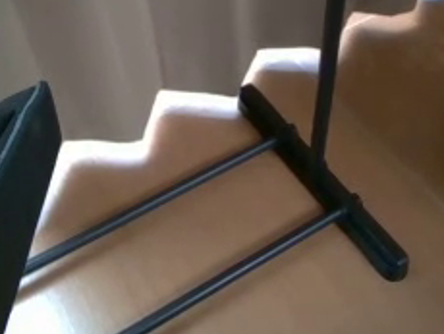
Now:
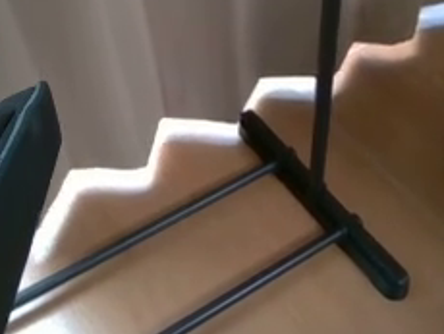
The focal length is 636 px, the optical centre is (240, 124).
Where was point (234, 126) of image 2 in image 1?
[233, 100]
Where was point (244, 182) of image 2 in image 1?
[242, 158]
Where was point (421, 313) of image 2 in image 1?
[420, 295]
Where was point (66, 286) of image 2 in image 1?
[61, 262]
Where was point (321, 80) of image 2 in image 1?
[325, 56]
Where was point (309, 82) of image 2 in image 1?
[310, 54]
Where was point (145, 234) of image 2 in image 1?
[142, 209]
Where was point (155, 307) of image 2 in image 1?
[151, 284]
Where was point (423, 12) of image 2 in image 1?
out of view
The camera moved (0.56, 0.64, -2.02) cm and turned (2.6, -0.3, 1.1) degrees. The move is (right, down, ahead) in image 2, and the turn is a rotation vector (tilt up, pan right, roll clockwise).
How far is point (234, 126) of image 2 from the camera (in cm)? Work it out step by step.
Match in image 1: (233, 100)
Lens distortion: small
Corrected for the turn = (233, 100) rotated by (-2.6, 0.3, -1.1) degrees = (236, 129)
Parallax in y = 129 − 126 = 3 px, too small to triangulate
Depth by eye ≈ 113.4 cm
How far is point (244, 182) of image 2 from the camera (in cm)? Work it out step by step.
Match in image 1: (242, 158)
Lens distortion: small
Corrected for the turn = (242, 158) rotated by (-2.6, 0.3, -1.1) degrees = (246, 187)
Parallax in y = 187 − 182 = 5 px, too small to triangulate
Depth by eye ≈ 102.6 cm
